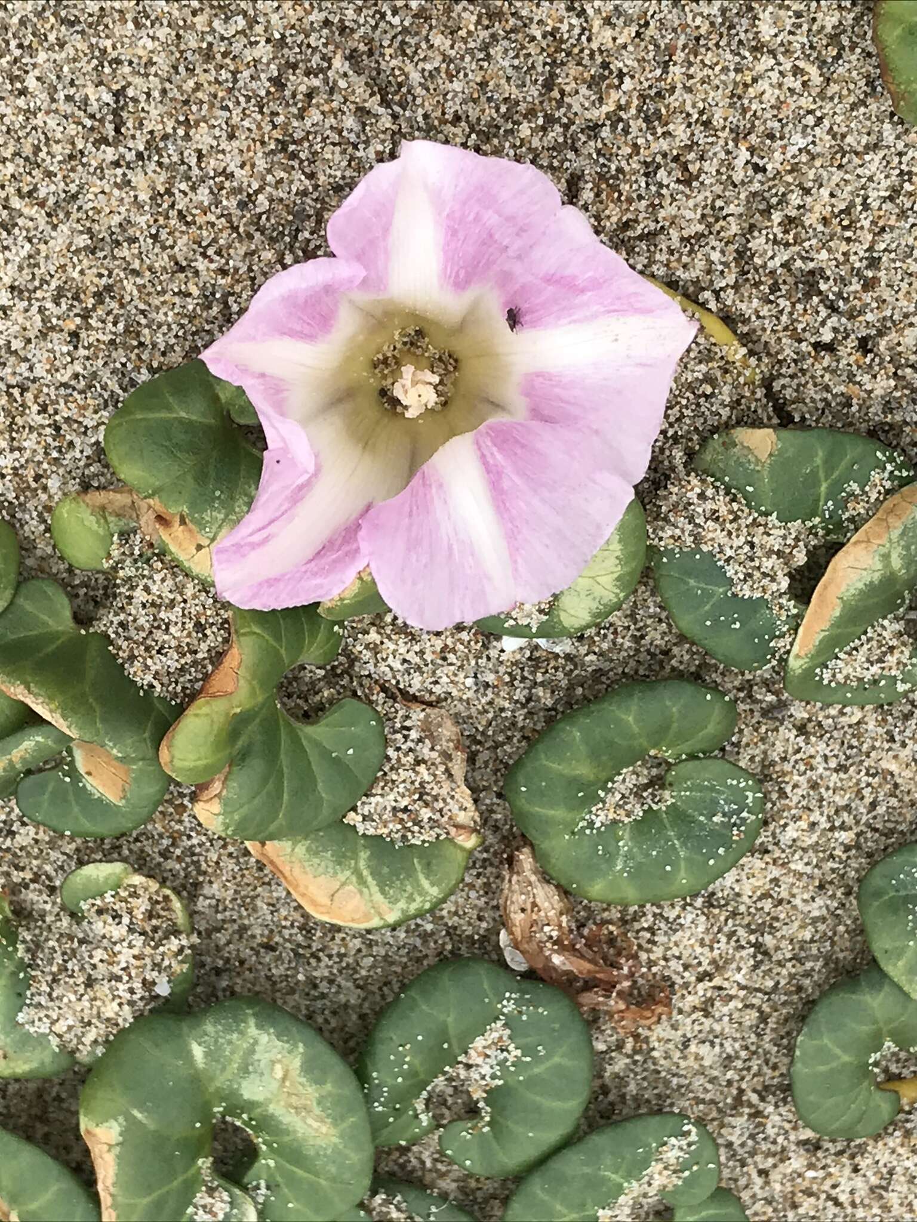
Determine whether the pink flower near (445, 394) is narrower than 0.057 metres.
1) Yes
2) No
1)
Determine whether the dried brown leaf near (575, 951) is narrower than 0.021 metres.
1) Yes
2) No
1)
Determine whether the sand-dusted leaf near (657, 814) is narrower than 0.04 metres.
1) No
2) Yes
2)
